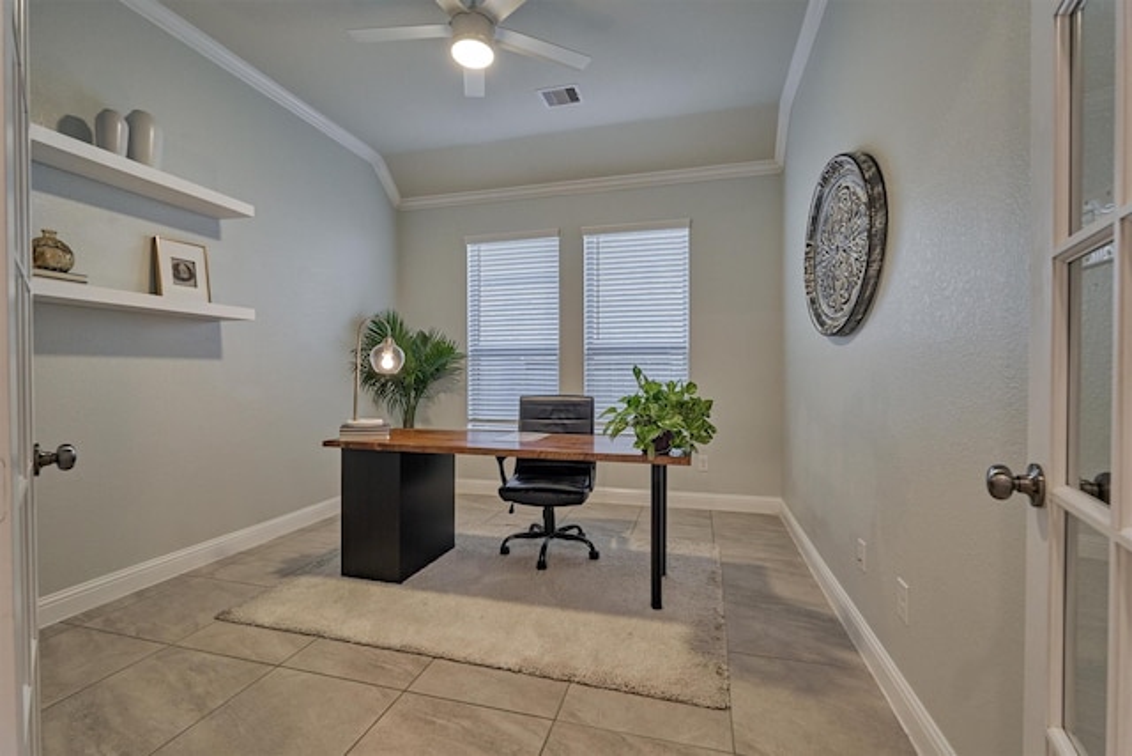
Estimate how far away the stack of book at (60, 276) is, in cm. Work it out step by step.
Opposite edges: (32, 272), (87, 279)
Actual size ≈ 23.2 cm
Apparent size = √((87 − 32)² + (279 − 272)²) = 55 px
Focal length ≈ 490 px
Distance = focal length × actual size / apparent size = 490 × 23.2 / 55 = 206.7 cm
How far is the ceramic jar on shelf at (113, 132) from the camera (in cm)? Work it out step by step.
Opposite edges: (111, 108), (111, 152)
Actual size ≈ 20.2 cm
Apparent size = 152 − 108 = 44 px
Distance = focal length × actual size / apparent size = 490 × 20.2 / 44 = 225.0 cm
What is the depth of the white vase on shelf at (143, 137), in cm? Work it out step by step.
Opposite edges: (142, 110), (144, 164)
Actual size ≈ 26.6 cm
Apparent size = √((144 − 142)² + (164 − 110)²) = 54 px
Distance = focal length × actual size / apparent size = 490 × 26.6 / 54 = 241.4 cm
